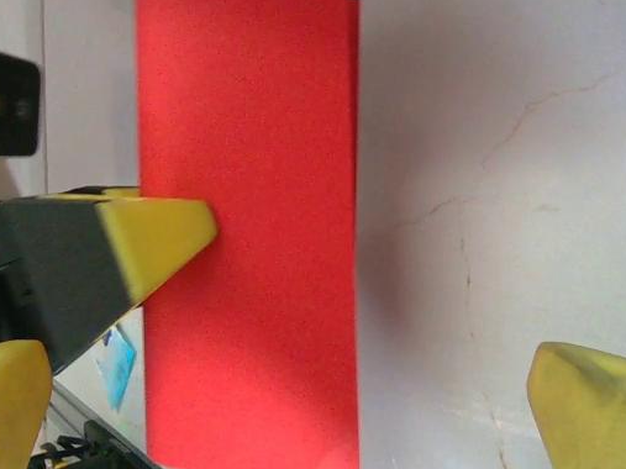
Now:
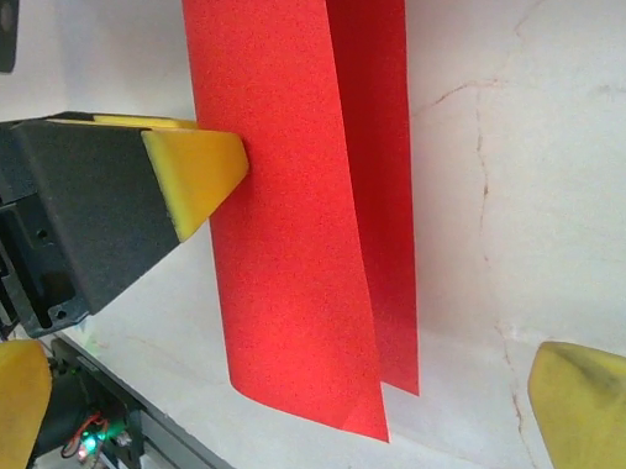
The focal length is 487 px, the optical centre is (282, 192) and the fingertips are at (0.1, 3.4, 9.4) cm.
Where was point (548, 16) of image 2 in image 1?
[503, 156]
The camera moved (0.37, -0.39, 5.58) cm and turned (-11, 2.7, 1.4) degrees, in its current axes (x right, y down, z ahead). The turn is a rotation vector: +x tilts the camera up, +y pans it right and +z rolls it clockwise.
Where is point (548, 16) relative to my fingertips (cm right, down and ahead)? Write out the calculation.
Same point in image 1: (503, 156)
Lens distortion: small
With the camera's turn undone = (503, 156) rotated by (11, -2.7, -1.4) degrees = (481, 56)
Disparity in x = 481 - 548 = -67 px
Pixels from centre = 481 - 282 = 199 px
Depth = (focal length * move right - pixels from centre * move ahead) / disparity = (487 * 0.37 - 199 * 5.58) / (-67) = (180.19 - 1110.42) / (-67) = -930.23 / (-67) = 13.9 cm
Right of the camera = (x - centre x) * depth / focal length = (548 - 282) * 13.9 / 487 = 7.6 cm
Down from the camera = (y - centre y) * depth / focal length = (16 - 192) * 13.9 / 487 = -5.0 cm
From the fingertips = (right, down, depth) - fingertips = (7.6, -5.0, 13.9) - (0.1, 3.4, 9.4) = (7.5, -8.4, 4.5) cm
If I closed now, would that point be between the fingertips? no
